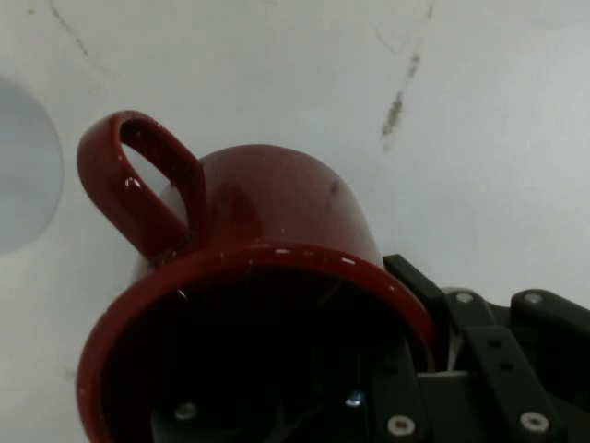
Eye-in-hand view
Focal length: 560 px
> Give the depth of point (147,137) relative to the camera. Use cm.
16.9 cm.
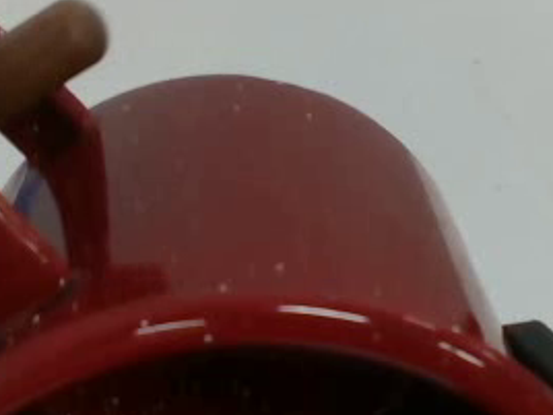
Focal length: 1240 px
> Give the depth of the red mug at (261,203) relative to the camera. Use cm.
14.7 cm.
